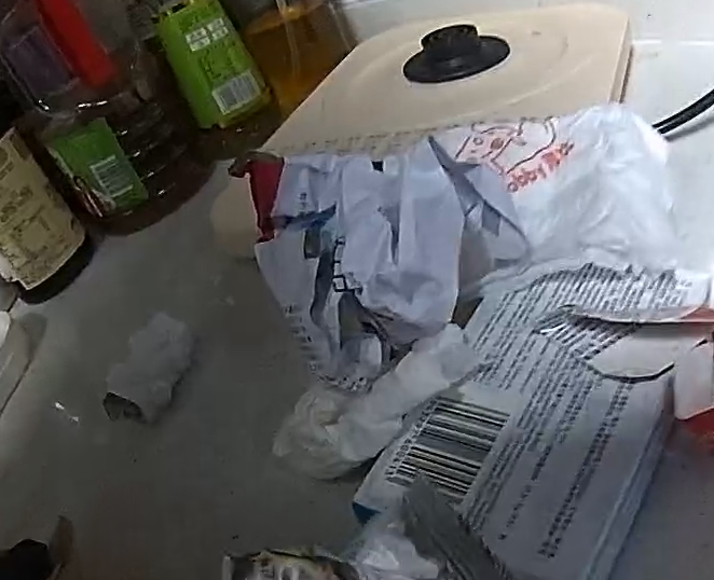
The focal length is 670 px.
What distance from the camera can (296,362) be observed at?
9.69 inches

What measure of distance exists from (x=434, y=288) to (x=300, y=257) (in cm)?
3.5

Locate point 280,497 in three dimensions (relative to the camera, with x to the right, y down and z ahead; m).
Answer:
(-0.025, 0.064, 0.200)

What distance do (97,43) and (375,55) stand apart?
6.41 inches

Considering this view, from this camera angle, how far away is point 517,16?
0.374 m

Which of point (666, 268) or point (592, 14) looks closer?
point (666, 268)

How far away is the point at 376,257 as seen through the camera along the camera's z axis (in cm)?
16.2

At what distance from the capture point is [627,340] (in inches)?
6.50

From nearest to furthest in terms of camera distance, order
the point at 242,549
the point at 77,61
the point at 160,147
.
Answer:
the point at 242,549 → the point at 77,61 → the point at 160,147

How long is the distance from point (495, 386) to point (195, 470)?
0.114 metres

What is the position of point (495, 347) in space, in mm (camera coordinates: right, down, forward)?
(38, 16, 182)

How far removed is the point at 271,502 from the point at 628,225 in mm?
138

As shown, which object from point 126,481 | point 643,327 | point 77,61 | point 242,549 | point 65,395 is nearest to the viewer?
point 643,327

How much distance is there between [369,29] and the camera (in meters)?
0.442

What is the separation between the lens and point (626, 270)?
7.00 inches

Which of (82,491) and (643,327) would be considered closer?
(643,327)

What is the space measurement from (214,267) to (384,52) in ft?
0.564

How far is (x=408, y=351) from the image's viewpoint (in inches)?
6.82

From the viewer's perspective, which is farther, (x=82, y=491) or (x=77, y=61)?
(x=77, y=61)

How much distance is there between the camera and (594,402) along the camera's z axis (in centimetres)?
15.7

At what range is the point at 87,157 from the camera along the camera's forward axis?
0.361 m

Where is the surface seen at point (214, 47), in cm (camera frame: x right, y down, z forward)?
(-8.7, -15.0, 37.9)

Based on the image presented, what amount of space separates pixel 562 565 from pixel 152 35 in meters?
0.371
